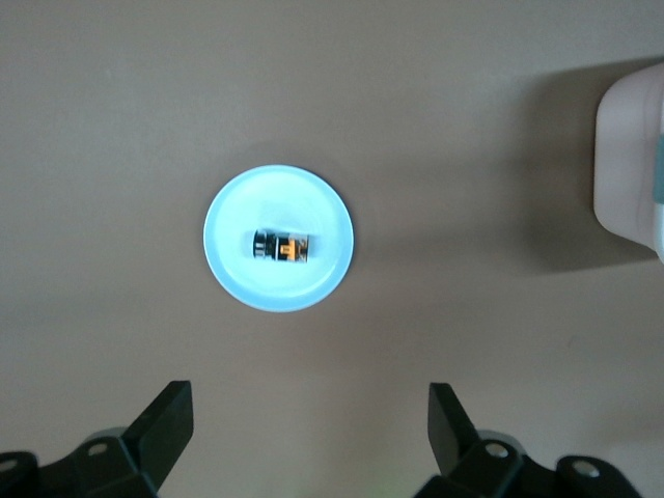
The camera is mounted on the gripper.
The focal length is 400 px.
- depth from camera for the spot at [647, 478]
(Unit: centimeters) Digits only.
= 64.4
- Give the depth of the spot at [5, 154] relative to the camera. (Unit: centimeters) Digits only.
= 48.0
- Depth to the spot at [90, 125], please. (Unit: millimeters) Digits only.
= 475
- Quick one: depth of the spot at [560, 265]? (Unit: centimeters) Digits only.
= 54.4
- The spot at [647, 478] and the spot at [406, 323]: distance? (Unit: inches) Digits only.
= 19.3
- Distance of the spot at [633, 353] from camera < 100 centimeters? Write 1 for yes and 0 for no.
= 1
